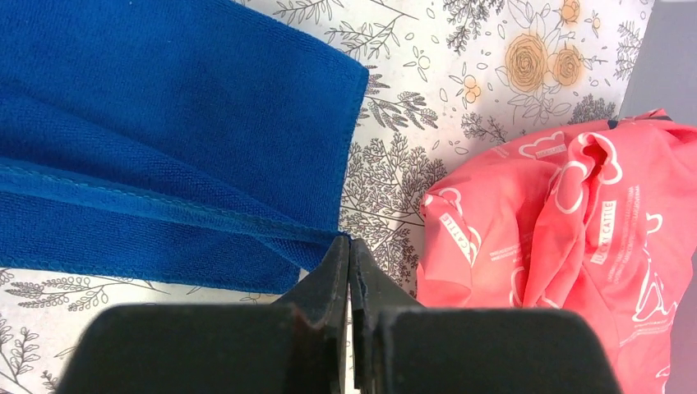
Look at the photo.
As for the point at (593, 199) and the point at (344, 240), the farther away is the point at (593, 199).
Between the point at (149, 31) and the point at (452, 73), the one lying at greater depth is the point at (452, 73).
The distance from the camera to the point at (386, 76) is 21.0 centimeters.
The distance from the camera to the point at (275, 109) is 18.3 centimeters.
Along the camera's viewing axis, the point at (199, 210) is 16.3 centimeters out.
